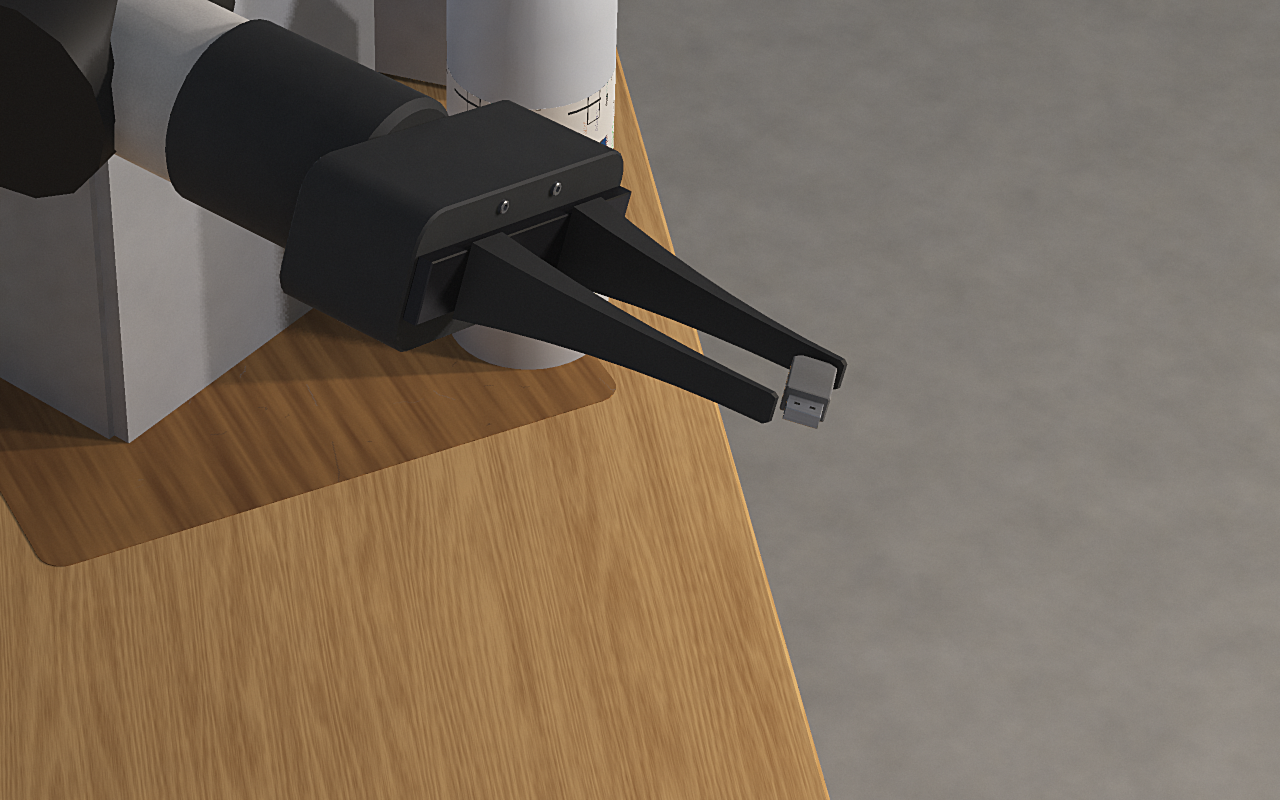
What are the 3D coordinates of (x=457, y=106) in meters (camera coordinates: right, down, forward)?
(-0.082, -0.131, 1.738)

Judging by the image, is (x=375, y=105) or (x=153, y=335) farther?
(x=153, y=335)

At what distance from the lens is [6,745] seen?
161.9 centimetres

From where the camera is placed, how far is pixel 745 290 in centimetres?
328.4

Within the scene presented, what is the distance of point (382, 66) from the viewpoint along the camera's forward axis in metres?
1.984

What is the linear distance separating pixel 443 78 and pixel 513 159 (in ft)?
2.117

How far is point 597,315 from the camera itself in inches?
50.65

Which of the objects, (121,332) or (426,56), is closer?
(121,332)

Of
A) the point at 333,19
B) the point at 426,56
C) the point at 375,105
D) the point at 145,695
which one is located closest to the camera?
the point at 375,105

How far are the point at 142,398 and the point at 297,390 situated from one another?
0.253 feet

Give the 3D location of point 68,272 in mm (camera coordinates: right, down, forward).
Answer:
(-253, -56, 1718)

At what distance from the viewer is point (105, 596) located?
168.9 centimetres

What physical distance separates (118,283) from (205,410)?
0.101m

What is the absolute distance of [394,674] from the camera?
1.658 m

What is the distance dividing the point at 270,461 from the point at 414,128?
444mm

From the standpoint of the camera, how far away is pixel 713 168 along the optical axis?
341.3 centimetres

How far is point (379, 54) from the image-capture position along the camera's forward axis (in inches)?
77.93

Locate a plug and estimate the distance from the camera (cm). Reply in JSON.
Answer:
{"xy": [807, 391], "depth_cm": 128.0}
